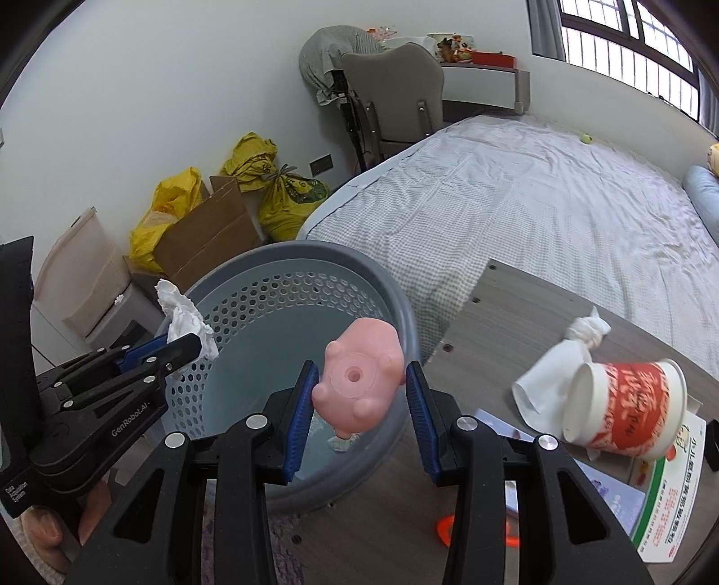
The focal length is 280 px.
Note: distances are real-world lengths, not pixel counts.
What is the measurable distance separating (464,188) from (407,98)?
70.8cm

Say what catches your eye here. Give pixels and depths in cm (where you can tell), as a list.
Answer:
- knotted white tissue (553,374): 15.6 cm
- pink rubber toy (369,347): 10.9 cm
- wooden table (517,306): 22.0 cm
- paper wad (184,315): 17.4 cm
- orange ring (450,527)
- tipped red-and-white paper cup (629,405)

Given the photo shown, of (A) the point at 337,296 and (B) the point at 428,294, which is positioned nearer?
(A) the point at 337,296

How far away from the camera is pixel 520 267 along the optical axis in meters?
0.36

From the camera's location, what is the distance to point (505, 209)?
46.4 centimetres

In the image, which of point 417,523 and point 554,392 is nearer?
point 417,523

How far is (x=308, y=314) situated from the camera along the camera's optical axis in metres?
0.35

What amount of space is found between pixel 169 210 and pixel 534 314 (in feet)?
3.38

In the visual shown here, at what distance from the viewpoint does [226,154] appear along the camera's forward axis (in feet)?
3.32

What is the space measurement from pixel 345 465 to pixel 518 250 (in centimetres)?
40.7

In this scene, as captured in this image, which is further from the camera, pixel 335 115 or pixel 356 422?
pixel 335 115

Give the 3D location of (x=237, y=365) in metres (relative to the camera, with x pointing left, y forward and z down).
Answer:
(0.166, 0.344, 0.079)

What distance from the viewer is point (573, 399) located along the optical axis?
0.14 m

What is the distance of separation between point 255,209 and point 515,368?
1.33 m

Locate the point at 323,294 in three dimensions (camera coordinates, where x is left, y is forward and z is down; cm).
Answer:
(4.3, 32.5, -1.5)

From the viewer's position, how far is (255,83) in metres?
0.92

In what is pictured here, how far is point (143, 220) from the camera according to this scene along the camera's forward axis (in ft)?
2.22

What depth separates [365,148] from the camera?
1.35 m
